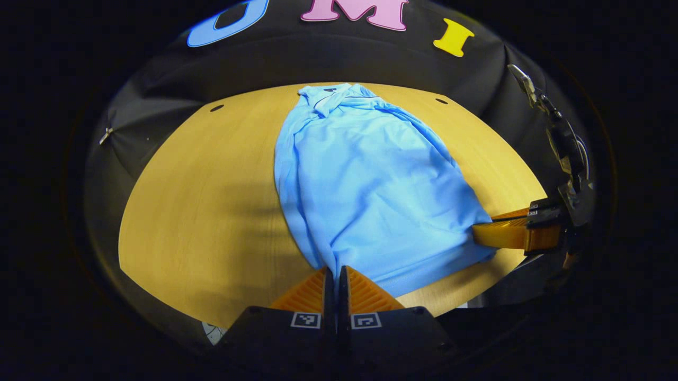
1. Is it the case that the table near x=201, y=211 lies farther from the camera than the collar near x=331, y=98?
No.
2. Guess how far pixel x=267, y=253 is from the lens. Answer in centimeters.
~14.5 centimeters.
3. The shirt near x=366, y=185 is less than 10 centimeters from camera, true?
No.
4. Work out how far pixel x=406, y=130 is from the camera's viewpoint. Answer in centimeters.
~27.8 centimeters.
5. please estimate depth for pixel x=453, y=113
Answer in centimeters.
~41.1 centimeters.
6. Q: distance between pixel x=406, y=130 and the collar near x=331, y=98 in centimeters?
~18.4 centimeters.
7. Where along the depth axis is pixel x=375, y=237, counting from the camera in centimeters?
~15.5 centimeters.
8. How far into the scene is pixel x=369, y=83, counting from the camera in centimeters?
~53.3 centimeters.
